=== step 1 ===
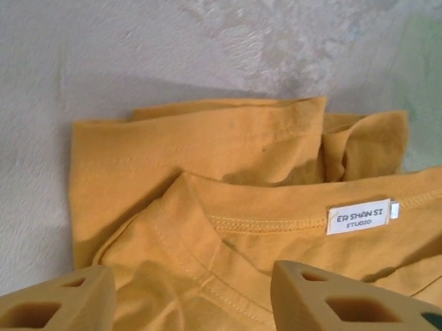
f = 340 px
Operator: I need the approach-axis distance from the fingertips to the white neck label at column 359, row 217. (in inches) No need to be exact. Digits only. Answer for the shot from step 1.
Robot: 4
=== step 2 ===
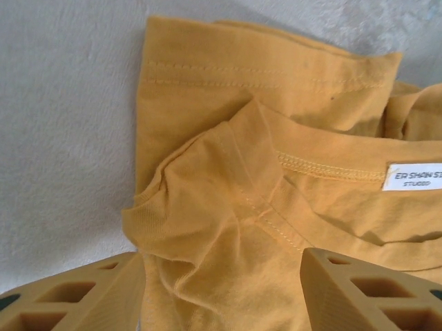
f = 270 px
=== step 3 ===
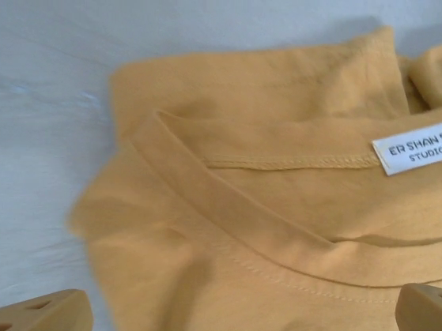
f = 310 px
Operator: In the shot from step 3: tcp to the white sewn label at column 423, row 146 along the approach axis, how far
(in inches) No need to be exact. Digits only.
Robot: 2
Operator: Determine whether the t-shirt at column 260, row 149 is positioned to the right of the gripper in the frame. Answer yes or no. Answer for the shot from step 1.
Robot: yes
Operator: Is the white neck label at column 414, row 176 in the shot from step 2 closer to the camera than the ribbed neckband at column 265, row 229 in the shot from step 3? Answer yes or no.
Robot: no
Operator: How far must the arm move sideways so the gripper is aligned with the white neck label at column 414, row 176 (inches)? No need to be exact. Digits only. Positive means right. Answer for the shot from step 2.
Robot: 4
